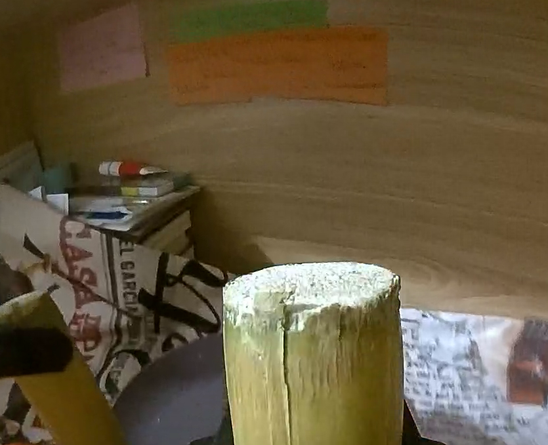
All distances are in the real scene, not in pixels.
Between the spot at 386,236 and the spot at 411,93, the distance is 0.13 meters.
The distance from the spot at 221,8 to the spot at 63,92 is 0.24 meters.
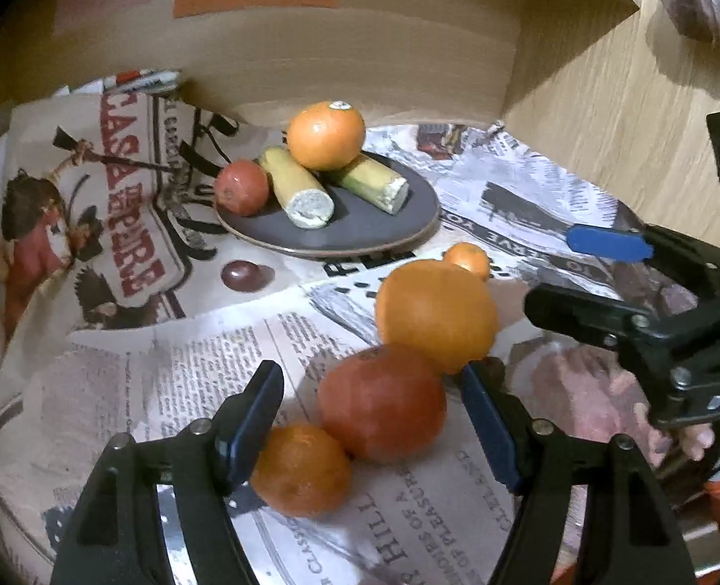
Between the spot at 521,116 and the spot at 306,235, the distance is 0.44 meters.
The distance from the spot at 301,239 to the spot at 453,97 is 0.38 meters.
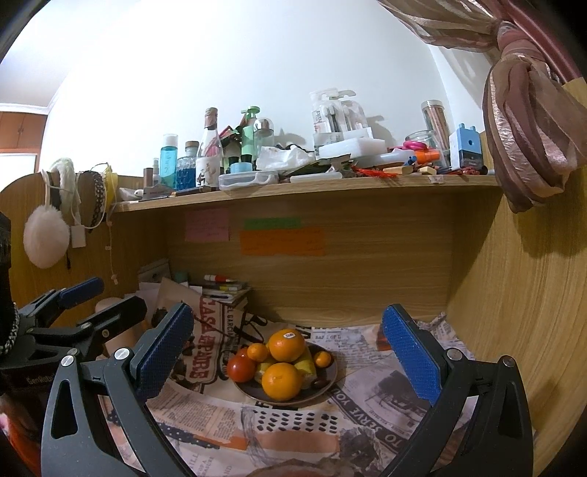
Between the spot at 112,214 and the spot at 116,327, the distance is 0.46 meters.
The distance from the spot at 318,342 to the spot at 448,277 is 0.35 meters.
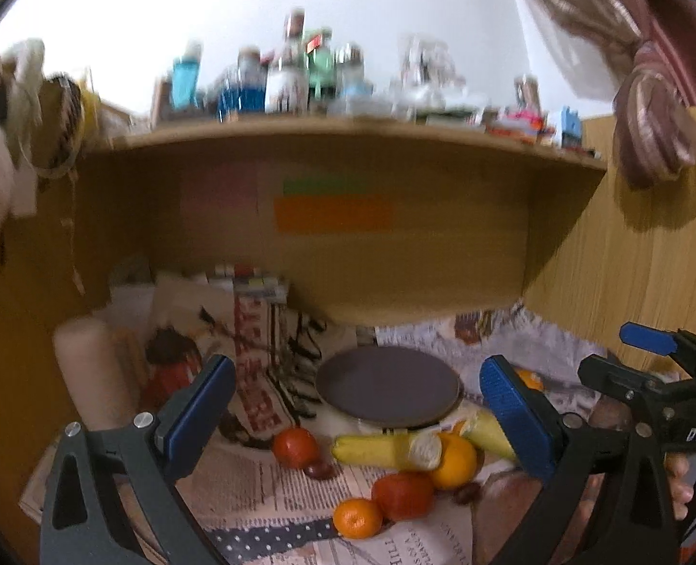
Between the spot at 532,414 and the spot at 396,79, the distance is 0.57 meters.
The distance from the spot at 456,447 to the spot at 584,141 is 0.52 meters.
